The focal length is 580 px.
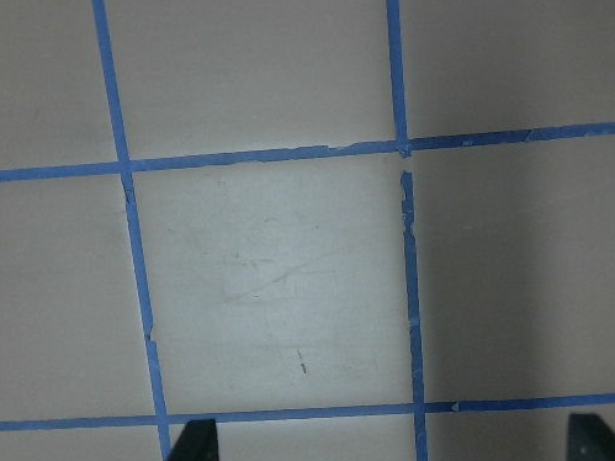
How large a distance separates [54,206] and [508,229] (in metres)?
0.386

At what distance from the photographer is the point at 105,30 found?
18.45 inches

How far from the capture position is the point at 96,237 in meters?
0.513

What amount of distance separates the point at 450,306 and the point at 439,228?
0.070m

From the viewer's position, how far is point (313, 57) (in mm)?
455

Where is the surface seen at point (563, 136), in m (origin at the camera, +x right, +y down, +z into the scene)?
(0.206, -0.076, 0.448)

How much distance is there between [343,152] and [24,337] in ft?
1.101

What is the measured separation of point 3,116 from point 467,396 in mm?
465

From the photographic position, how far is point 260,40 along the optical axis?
17.98 inches

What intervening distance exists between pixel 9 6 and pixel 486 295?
0.455 m

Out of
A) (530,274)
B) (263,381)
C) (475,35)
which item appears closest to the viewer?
(475,35)

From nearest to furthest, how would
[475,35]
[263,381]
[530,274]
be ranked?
[475,35], [530,274], [263,381]

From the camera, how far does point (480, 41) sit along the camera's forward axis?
1.436ft

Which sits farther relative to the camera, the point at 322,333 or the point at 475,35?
the point at 322,333

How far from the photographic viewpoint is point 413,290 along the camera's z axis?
0.494m

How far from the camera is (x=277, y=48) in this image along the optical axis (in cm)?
45.7

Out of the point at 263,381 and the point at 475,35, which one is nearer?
the point at 475,35

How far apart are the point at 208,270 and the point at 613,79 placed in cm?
36.7

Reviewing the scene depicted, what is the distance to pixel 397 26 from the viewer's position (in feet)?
1.450

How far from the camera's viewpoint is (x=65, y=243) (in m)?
0.518

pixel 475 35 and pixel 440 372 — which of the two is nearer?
pixel 475 35

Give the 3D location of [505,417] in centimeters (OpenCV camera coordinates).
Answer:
(17.9, 16.9, 51.2)

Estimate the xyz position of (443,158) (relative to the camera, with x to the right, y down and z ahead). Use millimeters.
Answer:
(111, -59, 463)
